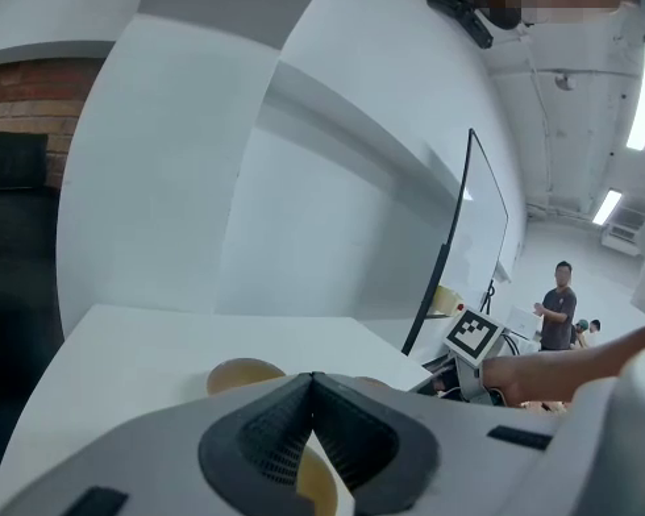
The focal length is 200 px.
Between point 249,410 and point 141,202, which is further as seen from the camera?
point 141,202

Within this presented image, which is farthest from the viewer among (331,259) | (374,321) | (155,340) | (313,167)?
(374,321)

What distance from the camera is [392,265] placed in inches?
42.72

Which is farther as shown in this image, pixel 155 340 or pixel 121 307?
pixel 121 307

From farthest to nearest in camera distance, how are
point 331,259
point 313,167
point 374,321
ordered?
point 374,321 → point 331,259 → point 313,167

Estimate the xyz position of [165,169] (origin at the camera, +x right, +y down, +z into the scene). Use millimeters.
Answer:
(-325, -197, 333)

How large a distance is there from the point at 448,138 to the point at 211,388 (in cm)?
134.7

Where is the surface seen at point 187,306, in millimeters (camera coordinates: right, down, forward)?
(-326, 112, 408)

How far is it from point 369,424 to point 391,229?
1033mm

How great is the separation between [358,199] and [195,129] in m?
0.660

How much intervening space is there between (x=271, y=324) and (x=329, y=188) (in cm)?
54.7

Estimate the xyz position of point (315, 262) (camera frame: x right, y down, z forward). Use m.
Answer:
(-0.029, 0.018, 0.804)

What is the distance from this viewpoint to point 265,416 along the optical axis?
0.199 feet

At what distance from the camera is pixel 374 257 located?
990 mm

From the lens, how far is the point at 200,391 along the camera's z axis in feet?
0.707

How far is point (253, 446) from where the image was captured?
2.03 inches

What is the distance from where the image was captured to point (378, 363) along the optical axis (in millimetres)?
452

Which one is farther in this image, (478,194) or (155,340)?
(478,194)

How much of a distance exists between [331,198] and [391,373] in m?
0.637

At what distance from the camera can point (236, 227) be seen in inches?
23.88

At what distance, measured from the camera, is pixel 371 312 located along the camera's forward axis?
1089mm

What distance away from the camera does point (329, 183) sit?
760mm

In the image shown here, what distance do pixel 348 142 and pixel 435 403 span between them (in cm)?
87.8
